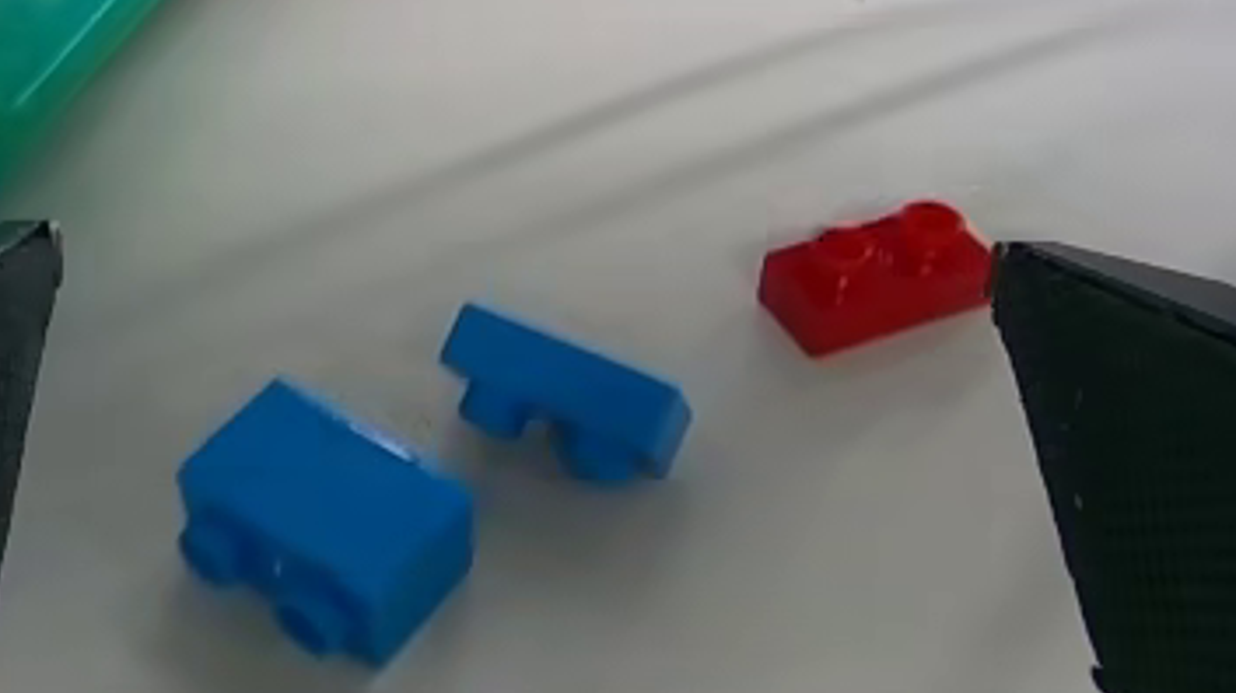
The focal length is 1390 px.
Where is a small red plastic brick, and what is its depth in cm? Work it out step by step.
Position in the image: (845, 288)
Opposite edges: (771, 310), (981, 244)
Span in the image = sqrt((981 - 771)^2 + (310 - 244)^2) = 220 px
Actual span ≈ 3.3 cm
Distance from the camera = focal length * actual span / span in the image = 1390 * 3.3 / 220 = 20.9 cm
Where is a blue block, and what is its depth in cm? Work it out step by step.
Position in the image: (309, 509)
Opposite edges: (208, 446), (436, 603)
Span in the image = sqrt((436 - 208)^2 + (603 - 446)^2) = 277 px
Actual span ≈ 3.4 cm
Distance from the camera = focal length * actual span / span in the image = 1390 * 3.4 / 277 = 17.1 cm
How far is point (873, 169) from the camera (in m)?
0.234
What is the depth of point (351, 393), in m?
0.199
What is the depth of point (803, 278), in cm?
20.2
